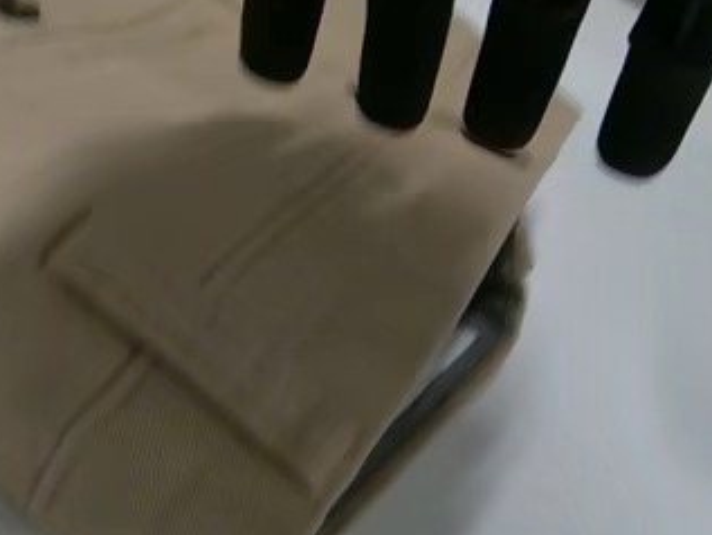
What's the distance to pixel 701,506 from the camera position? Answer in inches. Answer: ~9.2in
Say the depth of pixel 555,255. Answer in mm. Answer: ~301mm
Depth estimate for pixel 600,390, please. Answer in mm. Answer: ~254mm
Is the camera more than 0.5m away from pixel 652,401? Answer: No
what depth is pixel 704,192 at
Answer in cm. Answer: ~40.4cm
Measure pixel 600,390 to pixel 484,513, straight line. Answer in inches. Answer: ~2.8in
